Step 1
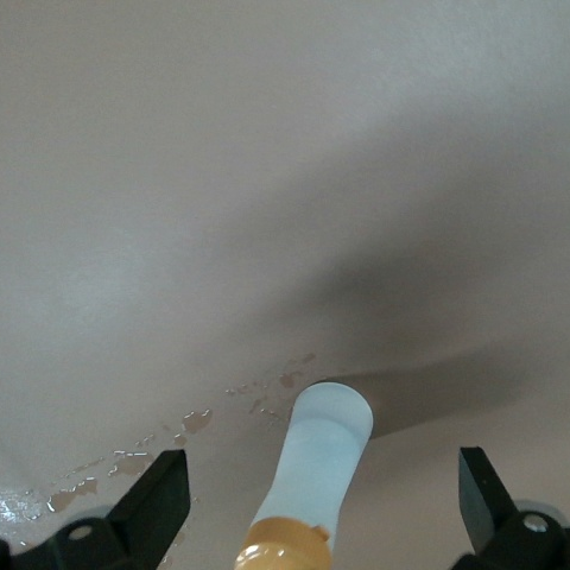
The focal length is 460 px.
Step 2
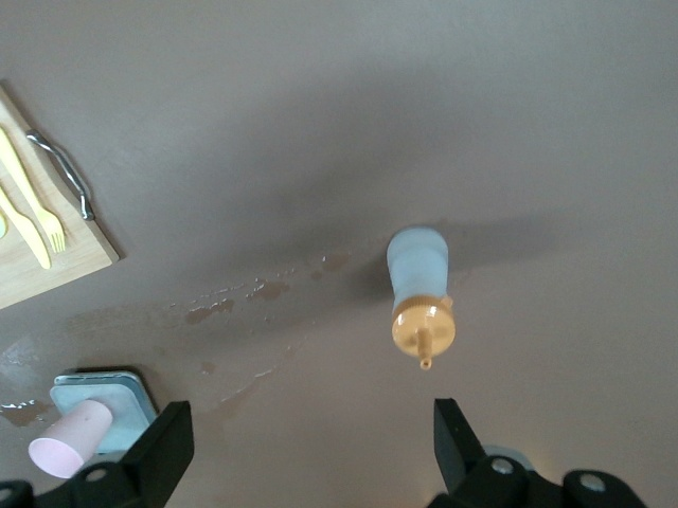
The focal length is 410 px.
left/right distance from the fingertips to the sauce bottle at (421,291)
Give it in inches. Right by 3.3 inches
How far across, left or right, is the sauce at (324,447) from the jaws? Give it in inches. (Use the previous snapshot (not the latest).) Left by 0.4 inches
